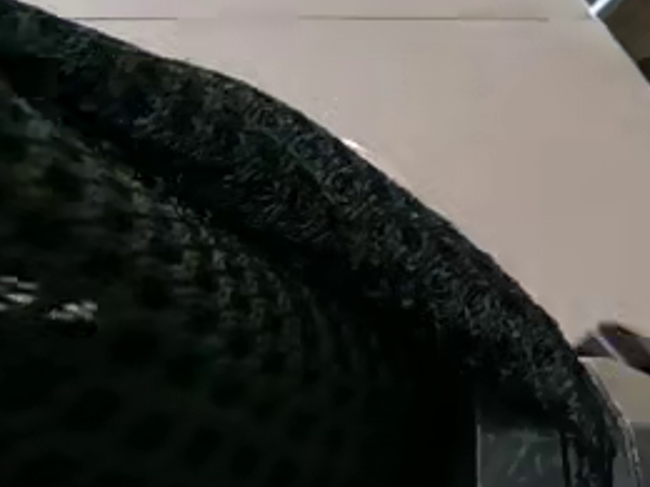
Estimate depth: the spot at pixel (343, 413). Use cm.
6.8 cm from the camera.
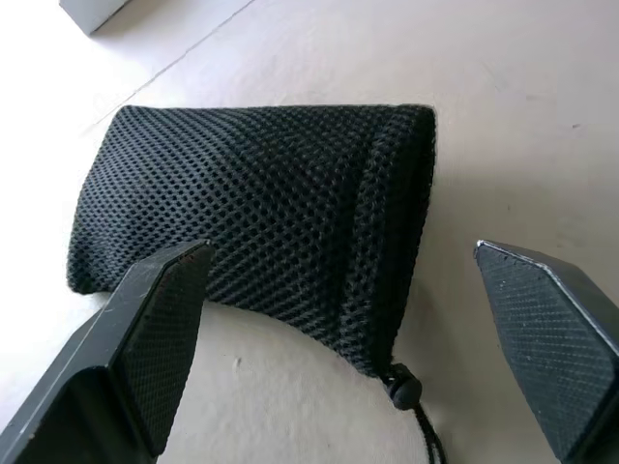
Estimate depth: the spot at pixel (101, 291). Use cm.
16.1 cm from the camera.
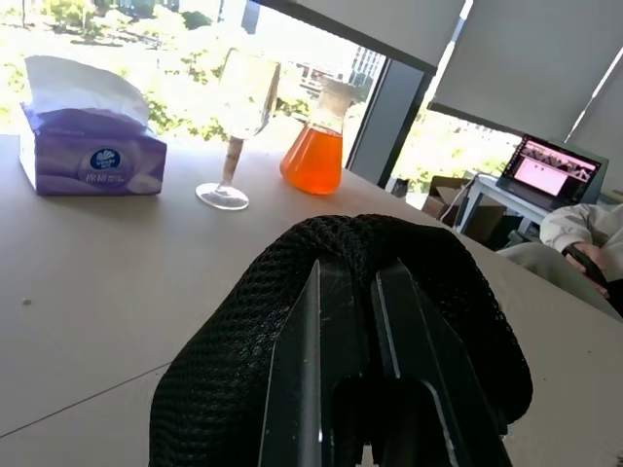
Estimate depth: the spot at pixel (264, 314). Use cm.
10.0 cm from the camera.
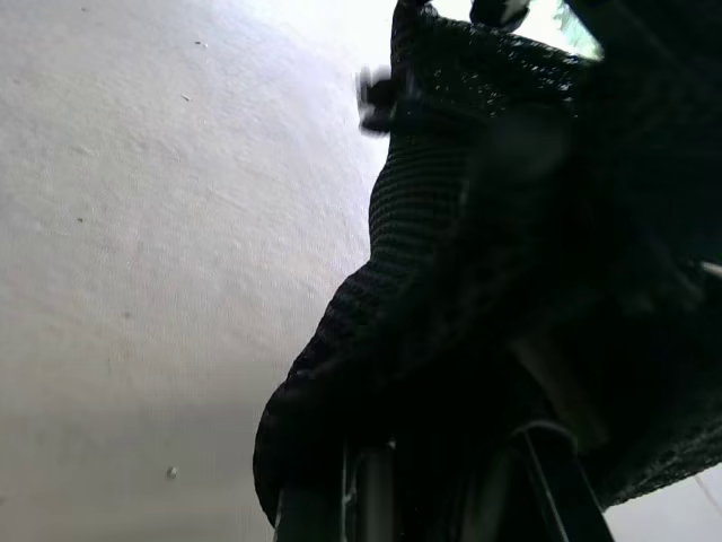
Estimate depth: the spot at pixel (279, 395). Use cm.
6.6 cm from the camera.
